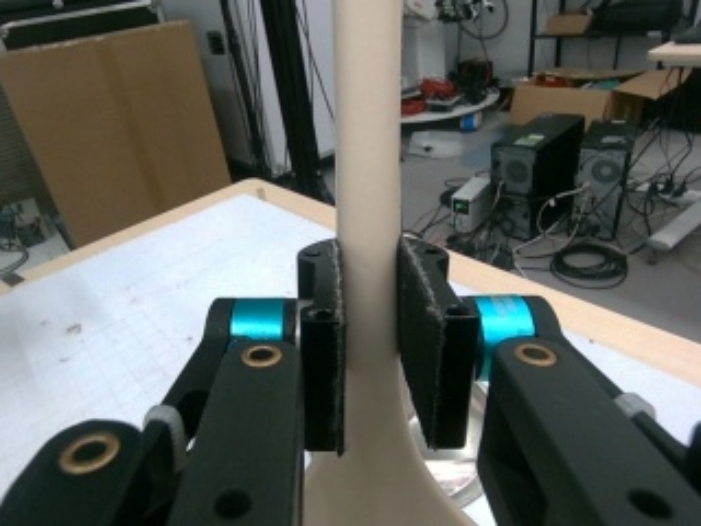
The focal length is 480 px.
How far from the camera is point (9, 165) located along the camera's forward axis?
219.6 centimetres

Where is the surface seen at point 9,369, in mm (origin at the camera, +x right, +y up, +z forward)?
(-363, -113, 480)

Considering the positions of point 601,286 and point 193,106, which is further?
point 193,106

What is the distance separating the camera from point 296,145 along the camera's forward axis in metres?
1.620

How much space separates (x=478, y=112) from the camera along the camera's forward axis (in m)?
3.034

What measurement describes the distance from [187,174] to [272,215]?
1.563 metres

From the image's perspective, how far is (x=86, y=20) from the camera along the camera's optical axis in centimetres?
180.8

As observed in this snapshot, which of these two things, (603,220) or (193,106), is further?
(193,106)

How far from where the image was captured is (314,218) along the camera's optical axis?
728mm

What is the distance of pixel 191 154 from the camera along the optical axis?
2.104 m

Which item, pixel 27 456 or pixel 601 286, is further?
pixel 601 286

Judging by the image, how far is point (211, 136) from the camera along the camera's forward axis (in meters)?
2.130

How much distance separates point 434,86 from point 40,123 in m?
2.154

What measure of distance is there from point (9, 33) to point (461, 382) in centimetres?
225.1

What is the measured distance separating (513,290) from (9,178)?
2561 mm

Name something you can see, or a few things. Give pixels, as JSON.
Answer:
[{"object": "slotted spoon", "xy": [366, 207]}]

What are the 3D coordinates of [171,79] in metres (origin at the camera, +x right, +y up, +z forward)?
(-0.750, 0.768, 1.943)

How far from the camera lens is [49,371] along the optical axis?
1.542ft
